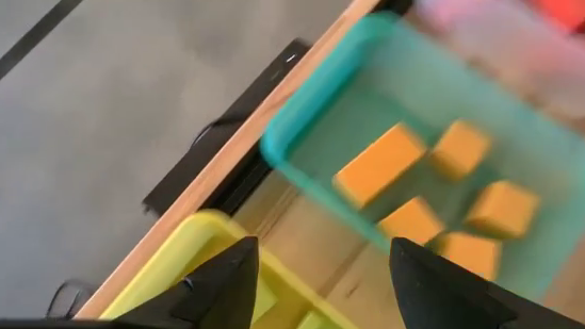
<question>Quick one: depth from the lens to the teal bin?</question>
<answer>279mm.</answer>
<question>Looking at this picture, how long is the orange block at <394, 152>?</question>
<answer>64mm.</answer>
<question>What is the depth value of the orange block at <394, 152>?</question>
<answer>244mm.</answer>
